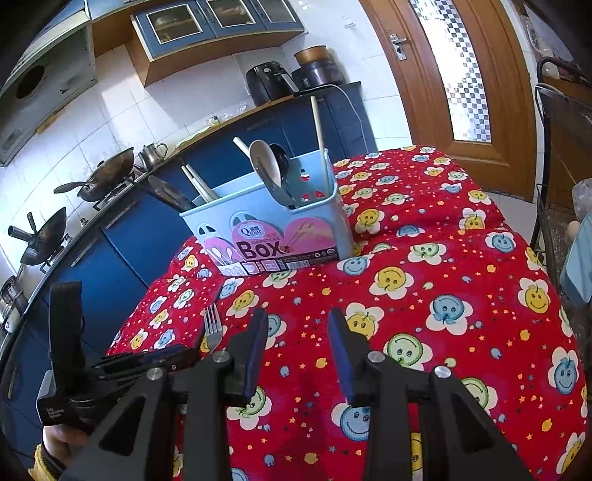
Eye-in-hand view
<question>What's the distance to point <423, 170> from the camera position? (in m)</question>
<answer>0.32 m</answer>
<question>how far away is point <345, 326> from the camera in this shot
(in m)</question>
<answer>0.10 m</answer>
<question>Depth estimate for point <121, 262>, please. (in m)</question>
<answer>0.62 m</answer>
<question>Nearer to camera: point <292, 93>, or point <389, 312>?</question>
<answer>Point <389, 312></answer>
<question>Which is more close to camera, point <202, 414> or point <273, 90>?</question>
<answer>Point <202, 414></answer>
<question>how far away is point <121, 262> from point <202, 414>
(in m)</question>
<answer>0.82 m</answer>
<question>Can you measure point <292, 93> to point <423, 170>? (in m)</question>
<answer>1.09 m</answer>
